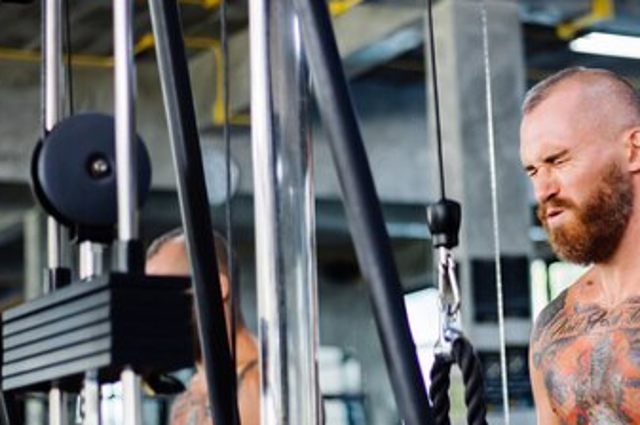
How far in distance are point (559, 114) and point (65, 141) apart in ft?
5.20

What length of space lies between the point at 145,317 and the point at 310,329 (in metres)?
0.35

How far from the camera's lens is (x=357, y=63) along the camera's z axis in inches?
353

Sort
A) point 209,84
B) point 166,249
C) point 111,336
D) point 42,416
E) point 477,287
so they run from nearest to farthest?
1. point 111,336
2. point 166,249
3. point 477,287
4. point 209,84
5. point 42,416

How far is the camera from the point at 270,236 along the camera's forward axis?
1447mm

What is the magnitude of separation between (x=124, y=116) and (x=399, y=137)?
389 inches

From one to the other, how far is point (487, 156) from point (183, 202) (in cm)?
616

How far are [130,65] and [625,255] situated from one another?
1607 millimetres

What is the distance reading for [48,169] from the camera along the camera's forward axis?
1.23m

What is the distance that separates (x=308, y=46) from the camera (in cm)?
120

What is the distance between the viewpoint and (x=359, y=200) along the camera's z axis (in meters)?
1.14

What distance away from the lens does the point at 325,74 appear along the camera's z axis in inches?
46.4

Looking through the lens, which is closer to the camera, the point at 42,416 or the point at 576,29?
the point at 576,29

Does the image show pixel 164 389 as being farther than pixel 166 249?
No

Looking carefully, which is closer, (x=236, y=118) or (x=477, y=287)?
(x=477, y=287)

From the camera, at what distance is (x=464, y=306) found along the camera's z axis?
7.23 meters

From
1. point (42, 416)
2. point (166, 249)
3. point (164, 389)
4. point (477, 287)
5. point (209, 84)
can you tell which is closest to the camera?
point (164, 389)

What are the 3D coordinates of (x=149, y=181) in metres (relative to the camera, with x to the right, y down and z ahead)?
(-0.15, -0.03, 1.27)

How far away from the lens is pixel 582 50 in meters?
9.57

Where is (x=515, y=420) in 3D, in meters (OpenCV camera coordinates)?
(0.99, 1.06, 7.31)

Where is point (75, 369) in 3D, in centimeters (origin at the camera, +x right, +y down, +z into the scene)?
(-20, 13, 117)

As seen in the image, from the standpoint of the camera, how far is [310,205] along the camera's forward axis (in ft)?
4.87

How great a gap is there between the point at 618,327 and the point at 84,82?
672 cm
